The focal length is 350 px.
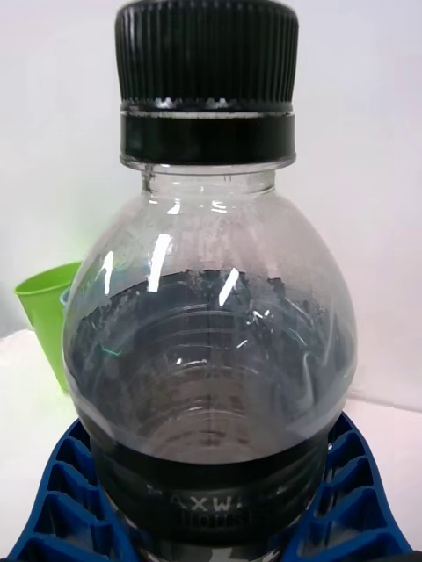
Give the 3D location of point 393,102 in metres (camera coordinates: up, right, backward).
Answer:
(0.178, 0.182, -0.334)

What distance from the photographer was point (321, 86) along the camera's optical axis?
0.362 metres

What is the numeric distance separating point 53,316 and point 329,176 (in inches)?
18.75

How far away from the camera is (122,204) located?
59.8 centimetres

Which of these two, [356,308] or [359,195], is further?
[356,308]

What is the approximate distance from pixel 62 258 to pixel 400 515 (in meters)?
0.734

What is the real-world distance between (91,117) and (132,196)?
141 millimetres

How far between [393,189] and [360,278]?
0.367ft

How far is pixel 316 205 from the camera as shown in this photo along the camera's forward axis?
41.7 centimetres

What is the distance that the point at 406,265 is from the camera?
0.388 metres

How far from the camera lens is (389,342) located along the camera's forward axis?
1.427 ft

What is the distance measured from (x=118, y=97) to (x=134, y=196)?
0.147m

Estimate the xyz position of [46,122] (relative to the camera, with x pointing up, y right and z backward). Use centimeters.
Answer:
(29.4, -29.4, -62.3)

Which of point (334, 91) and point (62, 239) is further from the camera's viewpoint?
point (62, 239)

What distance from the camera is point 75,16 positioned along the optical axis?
1.630 feet

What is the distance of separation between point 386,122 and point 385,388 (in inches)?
13.13

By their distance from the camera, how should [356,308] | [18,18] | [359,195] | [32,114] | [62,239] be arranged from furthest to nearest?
[62,239] → [32,114] → [18,18] → [356,308] → [359,195]

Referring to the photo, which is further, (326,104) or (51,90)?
(51,90)

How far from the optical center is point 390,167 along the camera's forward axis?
35.8 cm

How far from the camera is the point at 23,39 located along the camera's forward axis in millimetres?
573

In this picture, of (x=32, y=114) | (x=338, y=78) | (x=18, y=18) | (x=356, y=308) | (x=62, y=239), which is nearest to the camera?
(x=338, y=78)

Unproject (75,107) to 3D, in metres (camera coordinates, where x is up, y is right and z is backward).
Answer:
(0.294, -0.220, -0.570)

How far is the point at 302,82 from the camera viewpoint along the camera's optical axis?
14.58 inches
